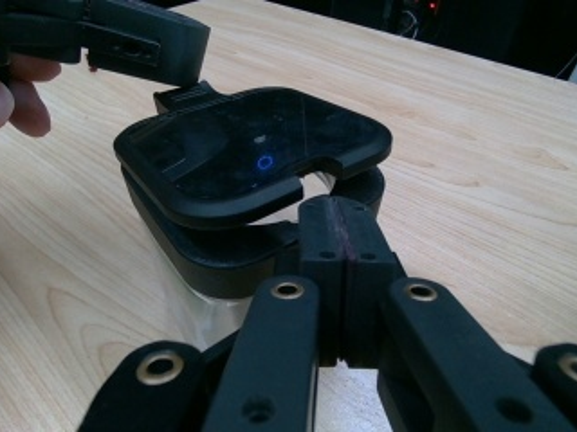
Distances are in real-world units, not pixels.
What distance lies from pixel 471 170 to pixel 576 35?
1.504 m

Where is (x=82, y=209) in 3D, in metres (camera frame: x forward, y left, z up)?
(0.235, 0.123, 0.004)

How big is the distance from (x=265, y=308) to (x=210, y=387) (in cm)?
1.5

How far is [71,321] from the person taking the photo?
0.593 feet

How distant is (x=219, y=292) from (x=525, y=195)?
0.240 metres

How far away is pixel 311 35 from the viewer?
46.8 centimetres

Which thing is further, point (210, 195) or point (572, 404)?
point (210, 195)

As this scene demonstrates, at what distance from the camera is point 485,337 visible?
5.9 cm

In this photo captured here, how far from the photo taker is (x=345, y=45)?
44.6 centimetres

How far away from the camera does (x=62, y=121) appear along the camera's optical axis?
30.8 cm

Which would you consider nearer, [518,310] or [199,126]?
[199,126]

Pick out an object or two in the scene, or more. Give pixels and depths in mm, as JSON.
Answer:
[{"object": "lid", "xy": [249, 157], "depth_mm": 123}]

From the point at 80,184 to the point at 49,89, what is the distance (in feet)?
0.503

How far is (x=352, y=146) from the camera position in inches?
5.01

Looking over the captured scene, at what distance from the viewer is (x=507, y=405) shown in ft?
0.159

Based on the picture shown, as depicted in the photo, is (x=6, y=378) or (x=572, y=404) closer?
(x=572, y=404)

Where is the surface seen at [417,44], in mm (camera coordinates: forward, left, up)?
(457, -153, 204)

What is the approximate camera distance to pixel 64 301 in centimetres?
18.8
